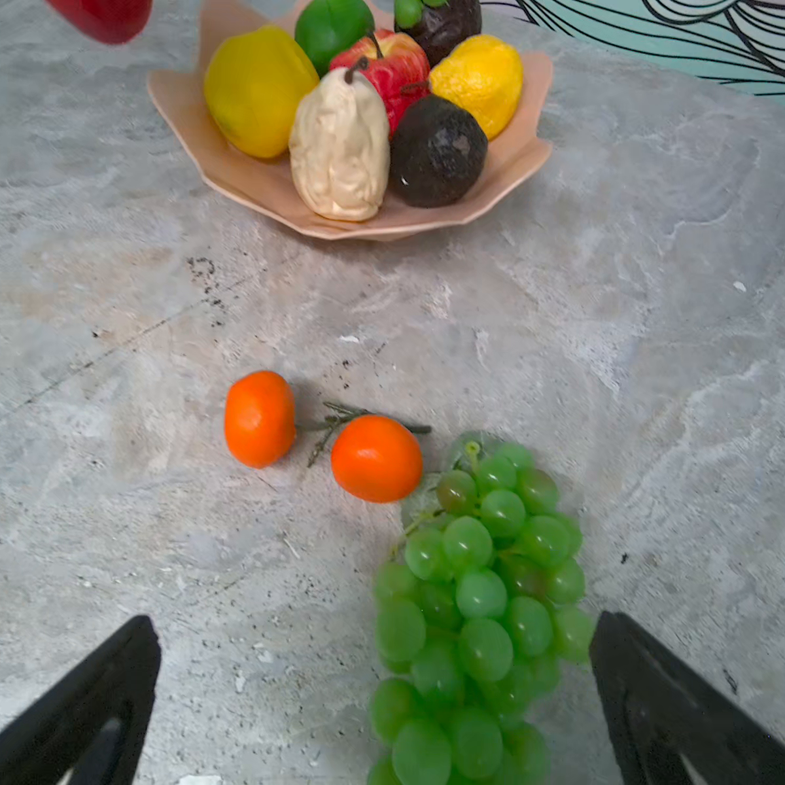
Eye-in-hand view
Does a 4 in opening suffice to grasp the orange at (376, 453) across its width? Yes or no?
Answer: Yes
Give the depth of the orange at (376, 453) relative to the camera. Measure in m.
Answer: 0.192 m
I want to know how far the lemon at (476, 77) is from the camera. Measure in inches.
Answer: 10.6 in
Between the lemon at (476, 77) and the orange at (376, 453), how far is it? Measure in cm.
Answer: 22.7 cm
